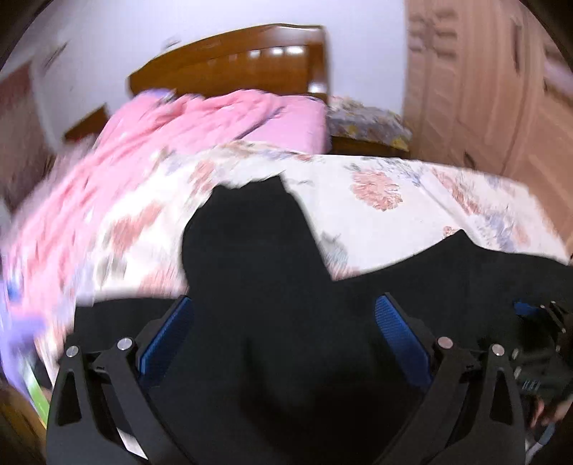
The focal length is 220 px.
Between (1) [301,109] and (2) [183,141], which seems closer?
(2) [183,141]

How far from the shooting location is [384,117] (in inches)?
47.90

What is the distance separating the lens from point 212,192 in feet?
1.183

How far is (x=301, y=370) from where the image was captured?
0.547 ft

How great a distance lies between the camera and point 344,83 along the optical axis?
129.6 cm

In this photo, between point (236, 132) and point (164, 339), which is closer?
point (164, 339)

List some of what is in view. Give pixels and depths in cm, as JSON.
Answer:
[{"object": "floral sheet", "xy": [376, 207], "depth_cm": 31.5}, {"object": "pink quilt", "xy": [186, 132], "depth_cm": 78.0}]

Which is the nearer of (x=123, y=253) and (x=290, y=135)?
(x=123, y=253)

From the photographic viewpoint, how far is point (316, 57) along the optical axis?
43.59 inches

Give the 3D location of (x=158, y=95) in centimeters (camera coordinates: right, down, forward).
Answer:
(-94.0, -103.8, 117.7)

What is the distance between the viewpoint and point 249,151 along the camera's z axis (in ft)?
1.748

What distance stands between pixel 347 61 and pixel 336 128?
59.5 cm

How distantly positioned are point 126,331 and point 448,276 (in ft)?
1.299

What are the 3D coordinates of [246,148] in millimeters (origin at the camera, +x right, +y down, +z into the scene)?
(-121, -266, 627)

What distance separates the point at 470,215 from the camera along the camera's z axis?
0.920ft

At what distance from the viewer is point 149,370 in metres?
0.061

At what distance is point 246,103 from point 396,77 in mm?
1125

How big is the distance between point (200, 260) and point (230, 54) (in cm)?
158.4
